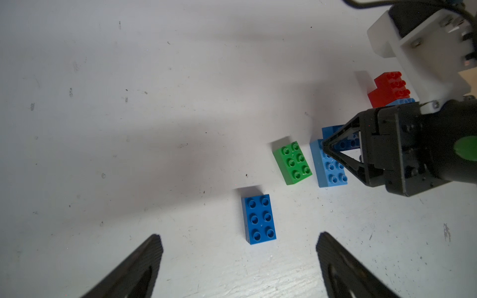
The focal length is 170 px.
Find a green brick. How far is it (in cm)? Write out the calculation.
Pixel: (289, 155)
Opposite edges: (280, 169), (304, 157)
Apparent span = √((304 - 280)² + (169 - 157)²) = 27 px
Actual span ≈ 3.6 cm
Depth = focal length × actual span / apparent span = 170 × 3.6 / 27 = 22.7 cm
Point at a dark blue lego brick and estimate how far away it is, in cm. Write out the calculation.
Pixel: (256, 205)
Opposite edges: (244, 221), (272, 217)
Apparent span = √((272 - 244)² + (221 - 217)²) = 28 px
Actual span ≈ 3.4 cm
Depth = focal length × actual span / apparent span = 170 × 3.4 / 28 = 20.6 cm
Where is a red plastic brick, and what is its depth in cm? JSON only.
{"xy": [391, 90], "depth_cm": 27.5}
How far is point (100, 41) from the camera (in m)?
0.234
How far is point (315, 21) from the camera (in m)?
0.339
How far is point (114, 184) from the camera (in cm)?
19.1
